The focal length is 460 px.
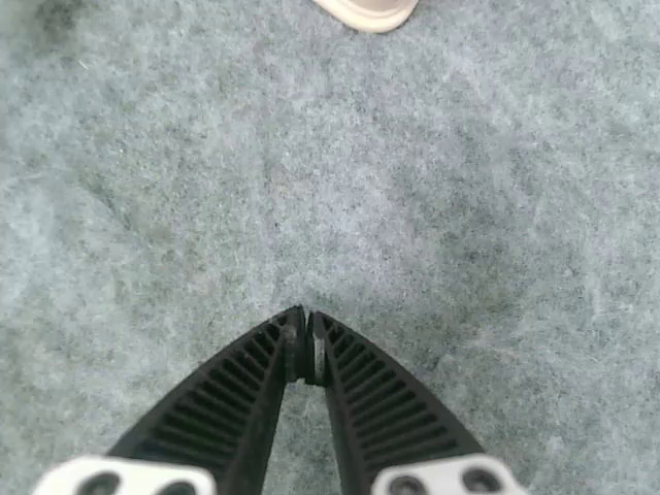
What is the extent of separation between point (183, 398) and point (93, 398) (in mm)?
57

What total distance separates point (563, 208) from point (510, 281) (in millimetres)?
38

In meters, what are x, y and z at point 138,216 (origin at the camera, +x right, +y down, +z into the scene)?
(-0.060, -0.010, 0.140)

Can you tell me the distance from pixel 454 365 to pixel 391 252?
0.044 meters

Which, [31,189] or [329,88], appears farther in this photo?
[329,88]

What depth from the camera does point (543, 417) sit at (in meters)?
0.166

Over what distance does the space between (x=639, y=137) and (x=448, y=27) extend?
0.094m

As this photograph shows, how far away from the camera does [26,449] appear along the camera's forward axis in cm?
12.3

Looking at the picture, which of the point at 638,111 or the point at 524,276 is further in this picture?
the point at 638,111

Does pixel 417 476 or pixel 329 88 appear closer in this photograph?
pixel 417 476

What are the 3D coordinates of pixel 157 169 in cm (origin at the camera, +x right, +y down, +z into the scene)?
(-5.6, -2.4, 14.3)

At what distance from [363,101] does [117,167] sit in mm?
84

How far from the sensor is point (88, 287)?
0.437 feet

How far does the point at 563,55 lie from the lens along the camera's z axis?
7.53 inches

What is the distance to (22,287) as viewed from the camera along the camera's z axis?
129 mm

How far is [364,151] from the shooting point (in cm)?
16.3

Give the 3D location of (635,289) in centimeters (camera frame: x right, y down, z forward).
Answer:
(11.6, 1.6, 18.4)

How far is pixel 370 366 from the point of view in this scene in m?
0.105

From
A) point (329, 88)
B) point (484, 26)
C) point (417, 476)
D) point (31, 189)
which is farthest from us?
point (484, 26)

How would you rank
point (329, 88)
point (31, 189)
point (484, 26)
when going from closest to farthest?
point (31, 189), point (329, 88), point (484, 26)

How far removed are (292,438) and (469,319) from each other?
7.2cm

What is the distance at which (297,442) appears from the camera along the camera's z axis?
142 mm

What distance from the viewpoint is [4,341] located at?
4.95 inches
